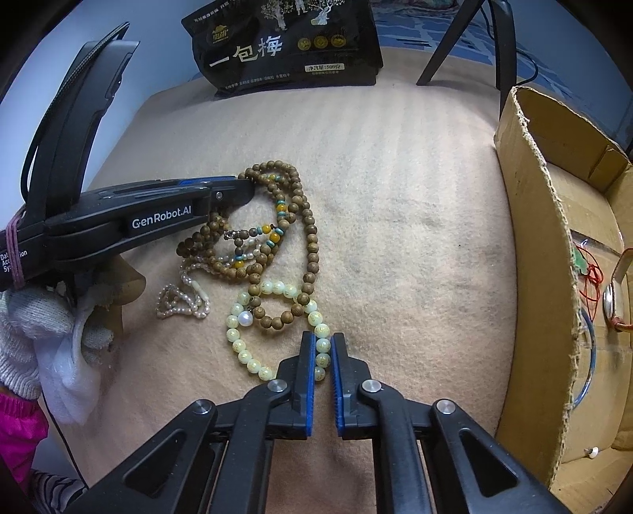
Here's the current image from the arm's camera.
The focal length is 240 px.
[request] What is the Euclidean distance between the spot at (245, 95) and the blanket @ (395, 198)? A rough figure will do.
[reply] about 263 millimetres
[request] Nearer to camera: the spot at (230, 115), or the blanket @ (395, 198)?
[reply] the blanket @ (395, 198)
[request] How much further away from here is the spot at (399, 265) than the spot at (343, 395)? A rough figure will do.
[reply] about 57 millimetres
